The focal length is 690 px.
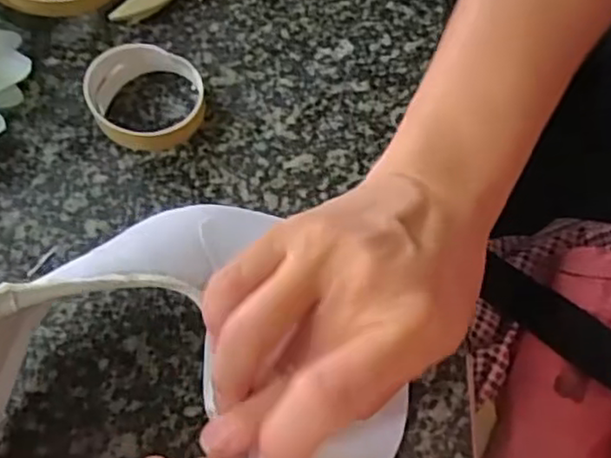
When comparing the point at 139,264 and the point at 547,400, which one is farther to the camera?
the point at 547,400

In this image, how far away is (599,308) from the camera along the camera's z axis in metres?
0.334

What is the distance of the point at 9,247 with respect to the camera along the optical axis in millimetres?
297

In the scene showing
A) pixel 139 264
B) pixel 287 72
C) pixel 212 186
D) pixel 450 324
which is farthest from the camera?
pixel 287 72

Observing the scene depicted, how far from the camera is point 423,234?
0.753 feet

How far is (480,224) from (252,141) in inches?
4.76

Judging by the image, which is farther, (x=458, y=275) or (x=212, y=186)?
(x=212, y=186)

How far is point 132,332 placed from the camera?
275 millimetres

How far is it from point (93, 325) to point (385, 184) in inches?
5.15

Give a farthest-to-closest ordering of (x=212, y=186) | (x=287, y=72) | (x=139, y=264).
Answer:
(x=287, y=72) > (x=212, y=186) > (x=139, y=264)

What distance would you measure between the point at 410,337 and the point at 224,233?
0.316 ft

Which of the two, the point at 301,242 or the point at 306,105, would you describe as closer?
the point at 301,242

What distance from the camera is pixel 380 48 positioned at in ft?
1.150

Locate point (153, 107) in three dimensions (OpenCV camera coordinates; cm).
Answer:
(-7.5, -6.0, 33.6)

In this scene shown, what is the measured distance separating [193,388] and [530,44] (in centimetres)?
18.2

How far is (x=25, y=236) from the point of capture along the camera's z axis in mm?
300

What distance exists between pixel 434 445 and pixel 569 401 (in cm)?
9.9

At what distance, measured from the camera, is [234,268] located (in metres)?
0.222

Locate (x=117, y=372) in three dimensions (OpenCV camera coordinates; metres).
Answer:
(-0.074, 0.056, 0.267)

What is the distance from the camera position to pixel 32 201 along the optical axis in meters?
0.310

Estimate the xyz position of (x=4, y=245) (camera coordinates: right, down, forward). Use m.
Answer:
(-0.133, 0.007, 0.298)

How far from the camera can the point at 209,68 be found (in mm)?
348

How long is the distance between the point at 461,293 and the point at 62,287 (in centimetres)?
13.3
